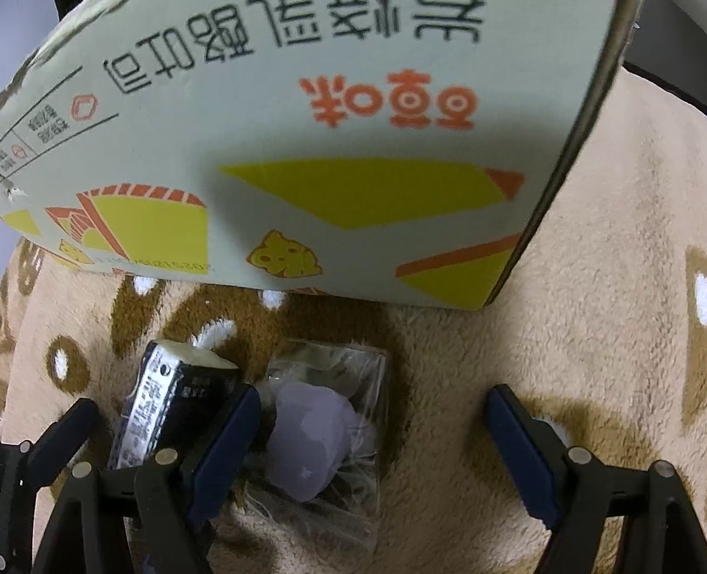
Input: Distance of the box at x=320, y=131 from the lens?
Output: 0.048 m
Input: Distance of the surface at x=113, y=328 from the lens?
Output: 0.136 m
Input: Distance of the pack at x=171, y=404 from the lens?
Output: 0.082 m
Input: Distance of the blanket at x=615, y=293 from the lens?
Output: 0.110 m
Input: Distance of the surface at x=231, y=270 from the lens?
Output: 0.109 m
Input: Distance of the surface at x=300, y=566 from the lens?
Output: 0.094 m
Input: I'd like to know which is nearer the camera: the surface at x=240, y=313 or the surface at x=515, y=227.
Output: the surface at x=515, y=227
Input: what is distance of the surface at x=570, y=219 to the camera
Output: 0.125 m
